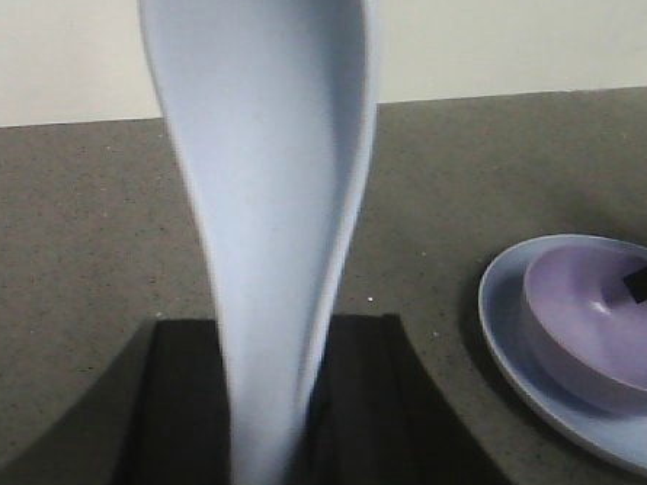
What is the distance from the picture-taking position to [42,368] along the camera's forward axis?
47.7 centimetres

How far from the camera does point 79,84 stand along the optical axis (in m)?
0.686

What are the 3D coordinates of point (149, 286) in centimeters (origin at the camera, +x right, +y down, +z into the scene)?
(-13.4, 3.4, 54.7)

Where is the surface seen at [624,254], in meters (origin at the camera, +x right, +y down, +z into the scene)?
(0.221, 0.008, 0.555)

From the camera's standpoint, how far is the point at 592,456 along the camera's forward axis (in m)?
0.489

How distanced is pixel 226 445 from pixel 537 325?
16.79 inches

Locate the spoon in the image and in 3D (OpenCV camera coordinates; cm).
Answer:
(265, 159), at (-0.9, -1.3, 11.3)

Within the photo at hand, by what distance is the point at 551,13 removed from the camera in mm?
822

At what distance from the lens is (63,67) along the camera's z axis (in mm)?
669

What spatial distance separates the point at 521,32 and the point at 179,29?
781 mm

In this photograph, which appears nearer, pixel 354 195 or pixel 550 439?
pixel 354 195

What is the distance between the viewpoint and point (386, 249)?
620 millimetres

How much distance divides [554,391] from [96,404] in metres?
0.467

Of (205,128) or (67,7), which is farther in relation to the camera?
(67,7)

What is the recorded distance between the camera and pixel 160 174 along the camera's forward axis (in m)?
0.659

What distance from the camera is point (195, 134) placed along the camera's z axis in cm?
10.9

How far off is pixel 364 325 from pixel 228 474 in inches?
1.13

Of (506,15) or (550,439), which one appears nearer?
(550,439)
